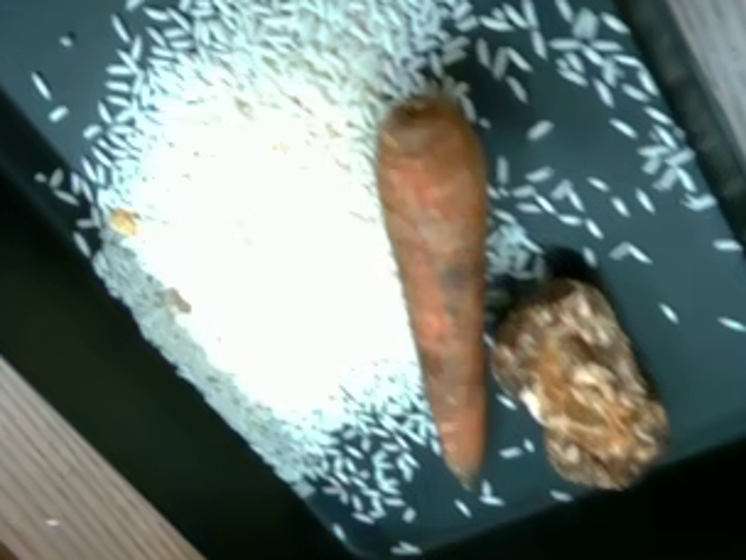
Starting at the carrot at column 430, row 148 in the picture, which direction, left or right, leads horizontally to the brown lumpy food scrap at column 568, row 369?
right
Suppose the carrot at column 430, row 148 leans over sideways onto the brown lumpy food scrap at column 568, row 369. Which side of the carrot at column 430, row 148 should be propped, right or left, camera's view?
right
